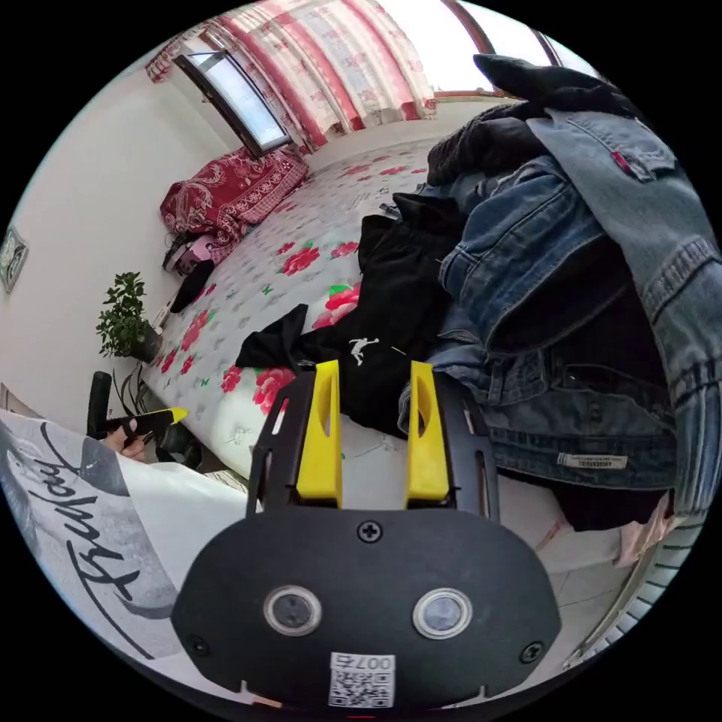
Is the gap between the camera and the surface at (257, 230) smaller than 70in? Yes
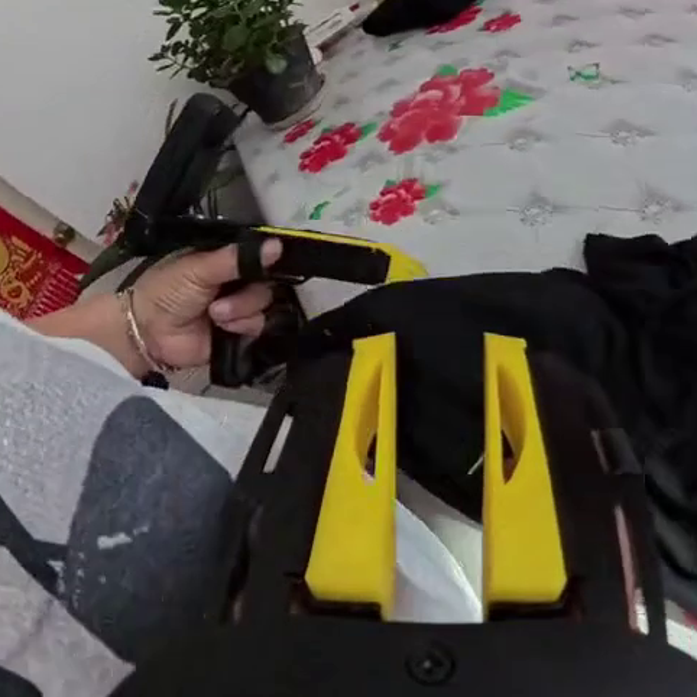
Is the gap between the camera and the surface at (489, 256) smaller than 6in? No
